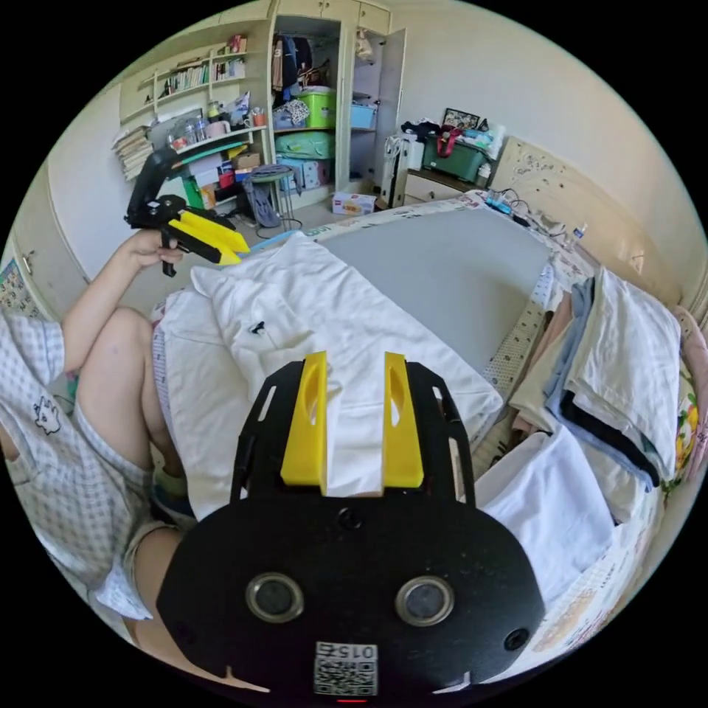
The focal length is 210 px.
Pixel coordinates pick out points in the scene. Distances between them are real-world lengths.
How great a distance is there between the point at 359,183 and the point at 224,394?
3326 mm

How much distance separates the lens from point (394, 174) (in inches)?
68.35

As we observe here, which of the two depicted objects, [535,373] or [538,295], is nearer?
[535,373]

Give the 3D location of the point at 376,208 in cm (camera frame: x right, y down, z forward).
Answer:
(22.2, -179.8, 205.6)

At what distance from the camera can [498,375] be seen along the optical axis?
0.401 metres

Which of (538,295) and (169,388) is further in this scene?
(538,295)

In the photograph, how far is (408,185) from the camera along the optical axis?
1655mm

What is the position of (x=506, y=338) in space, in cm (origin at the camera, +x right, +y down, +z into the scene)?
(38.3, -6.5, 46.1)

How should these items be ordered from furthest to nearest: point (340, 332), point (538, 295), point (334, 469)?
point (538, 295)
point (340, 332)
point (334, 469)

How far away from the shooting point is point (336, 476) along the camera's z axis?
0.943 feet

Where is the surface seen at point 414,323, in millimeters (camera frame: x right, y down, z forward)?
(126, -88, 446)

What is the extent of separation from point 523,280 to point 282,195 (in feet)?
8.576

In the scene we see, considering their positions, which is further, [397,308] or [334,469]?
[397,308]

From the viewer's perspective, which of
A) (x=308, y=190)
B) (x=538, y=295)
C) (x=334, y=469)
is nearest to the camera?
(x=334, y=469)

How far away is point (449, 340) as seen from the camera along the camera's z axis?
0.428 meters

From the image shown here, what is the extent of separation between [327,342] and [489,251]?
2.685 ft

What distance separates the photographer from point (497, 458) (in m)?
0.320

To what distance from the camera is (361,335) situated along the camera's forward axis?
1.385ft

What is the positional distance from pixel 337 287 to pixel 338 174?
8.616ft

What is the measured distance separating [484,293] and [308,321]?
497mm

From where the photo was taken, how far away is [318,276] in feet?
1.728

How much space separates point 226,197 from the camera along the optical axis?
6.111ft

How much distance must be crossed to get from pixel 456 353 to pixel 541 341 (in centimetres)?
27.3
